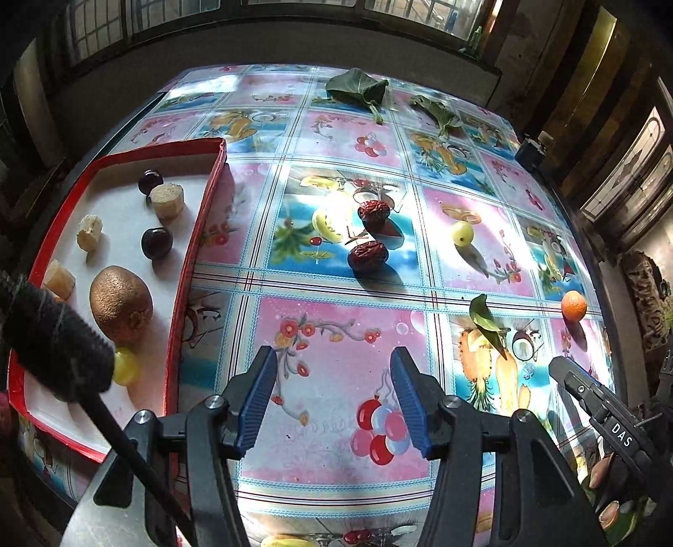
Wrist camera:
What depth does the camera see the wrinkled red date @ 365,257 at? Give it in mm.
~186 millimetres
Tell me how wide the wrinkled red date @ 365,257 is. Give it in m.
~0.021 metres
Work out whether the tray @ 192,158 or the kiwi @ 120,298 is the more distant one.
the tray
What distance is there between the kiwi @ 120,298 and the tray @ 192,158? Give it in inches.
~7.2 inches
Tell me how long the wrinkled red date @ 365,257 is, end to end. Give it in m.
~0.031 metres
